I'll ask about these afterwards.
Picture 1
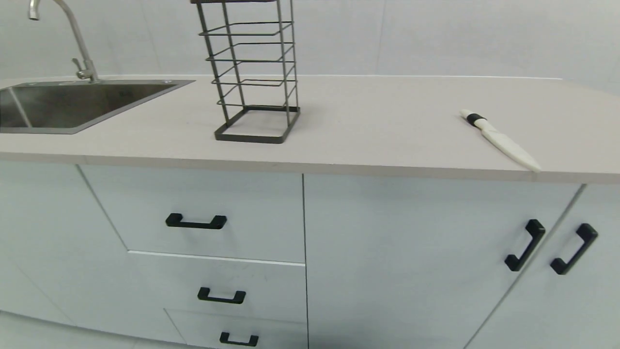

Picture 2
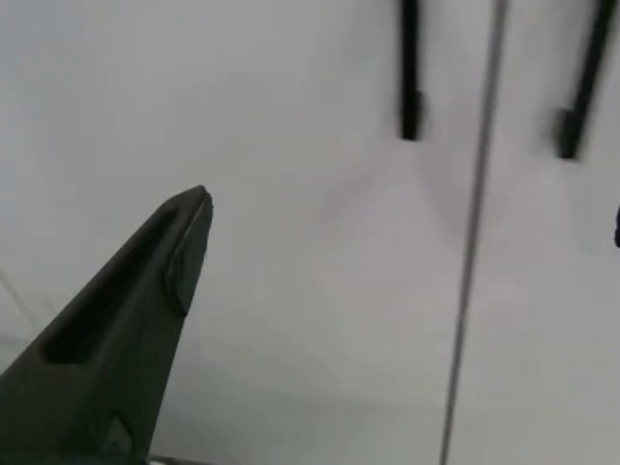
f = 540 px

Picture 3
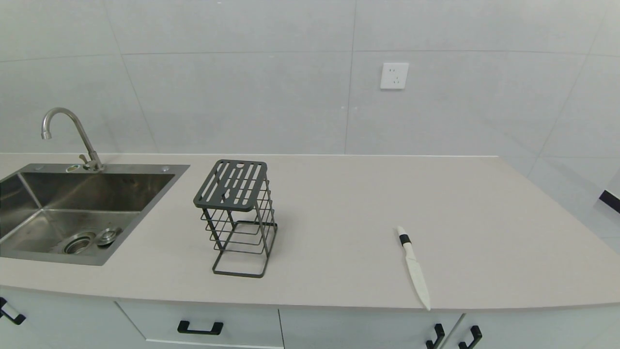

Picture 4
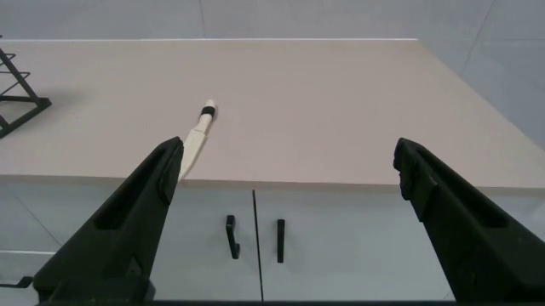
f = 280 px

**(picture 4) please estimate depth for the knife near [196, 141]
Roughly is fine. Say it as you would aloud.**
Four hundred nine millimetres

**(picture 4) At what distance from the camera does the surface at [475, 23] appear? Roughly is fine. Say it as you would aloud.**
Seven hundred fifty-three millimetres

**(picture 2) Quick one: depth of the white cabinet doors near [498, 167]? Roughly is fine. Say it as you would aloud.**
Two hundred seventy-one millimetres

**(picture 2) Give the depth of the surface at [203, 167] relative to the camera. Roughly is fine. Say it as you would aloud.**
Three hundred twenty-nine millimetres

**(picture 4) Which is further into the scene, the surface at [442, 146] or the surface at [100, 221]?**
The surface at [442, 146]

